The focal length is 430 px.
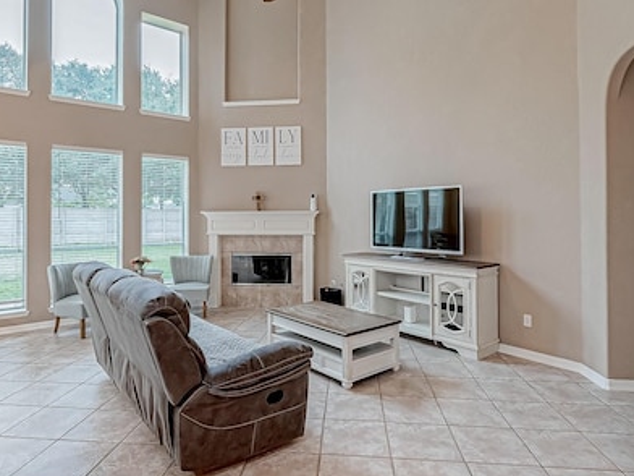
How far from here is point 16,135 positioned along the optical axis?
198 inches

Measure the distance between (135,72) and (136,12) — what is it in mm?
897

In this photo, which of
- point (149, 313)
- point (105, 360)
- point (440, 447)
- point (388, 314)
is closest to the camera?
point (149, 313)

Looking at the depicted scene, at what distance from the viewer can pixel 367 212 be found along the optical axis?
5917mm

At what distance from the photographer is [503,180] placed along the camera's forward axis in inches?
173

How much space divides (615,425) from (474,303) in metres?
1.45

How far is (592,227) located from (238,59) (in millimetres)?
5380

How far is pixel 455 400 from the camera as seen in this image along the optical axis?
11.1 feet

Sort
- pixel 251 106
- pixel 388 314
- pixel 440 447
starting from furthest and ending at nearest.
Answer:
pixel 251 106 → pixel 388 314 → pixel 440 447

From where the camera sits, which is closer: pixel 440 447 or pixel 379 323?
pixel 440 447

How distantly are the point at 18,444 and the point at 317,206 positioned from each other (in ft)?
15.1

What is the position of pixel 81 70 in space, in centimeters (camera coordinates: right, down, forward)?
(-320, -228, 561)

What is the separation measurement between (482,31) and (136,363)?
178 inches

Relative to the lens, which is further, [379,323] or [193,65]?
[193,65]

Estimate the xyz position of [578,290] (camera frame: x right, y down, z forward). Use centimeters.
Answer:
(232, 45, 392)

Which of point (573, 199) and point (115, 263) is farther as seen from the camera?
point (115, 263)

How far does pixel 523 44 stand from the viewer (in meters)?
4.16

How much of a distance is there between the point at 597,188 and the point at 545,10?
5.80 ft

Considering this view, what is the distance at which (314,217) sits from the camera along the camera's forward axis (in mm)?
6474

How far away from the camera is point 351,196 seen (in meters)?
6.13

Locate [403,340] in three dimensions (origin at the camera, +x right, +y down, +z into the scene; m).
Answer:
(0.96, 1.13, 4.92)

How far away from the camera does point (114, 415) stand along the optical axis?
121 inches

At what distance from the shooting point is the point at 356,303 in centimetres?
542
